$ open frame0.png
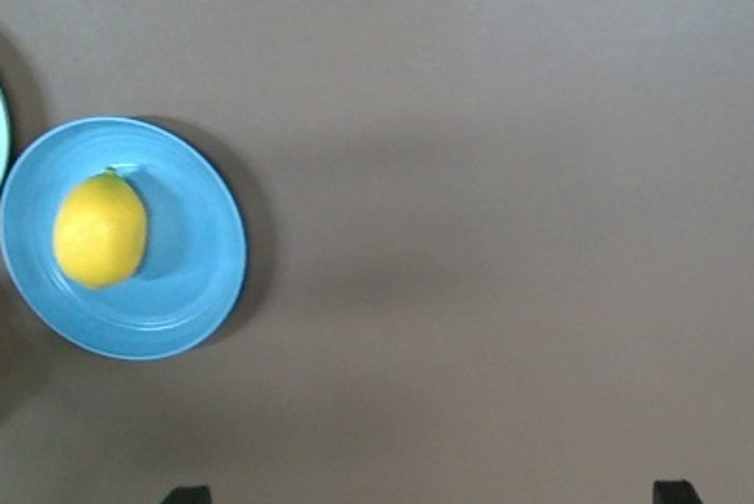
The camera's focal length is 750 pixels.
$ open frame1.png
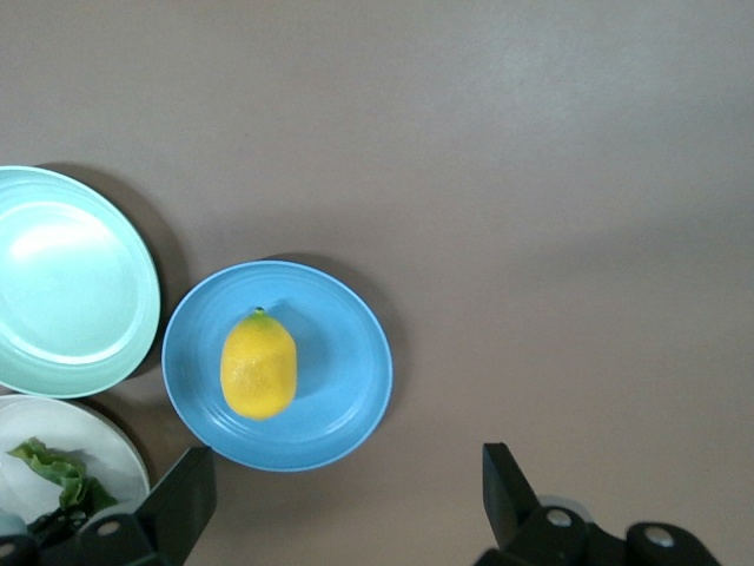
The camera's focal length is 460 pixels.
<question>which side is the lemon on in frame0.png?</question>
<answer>left</answer>
